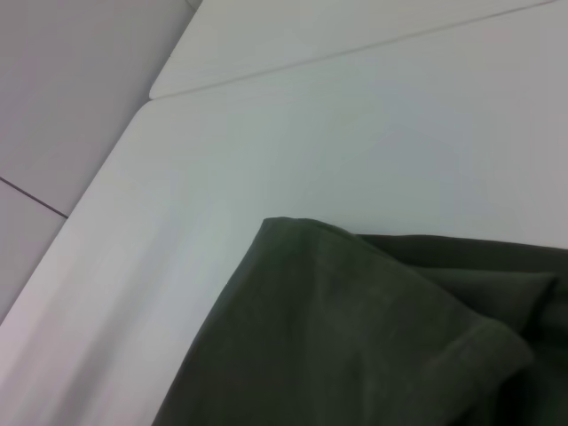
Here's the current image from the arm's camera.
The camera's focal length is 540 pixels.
For the point at column 154, row 237 versus the point at column 476, row 304, closer to the camera is the point at column 476, row 304.
The depth of the point at column 362, row 139 is 414 mm.
Of the point at column 436, row 181 and the point at column 20, row 68, the camera is closer to the point at column 436, row 181.
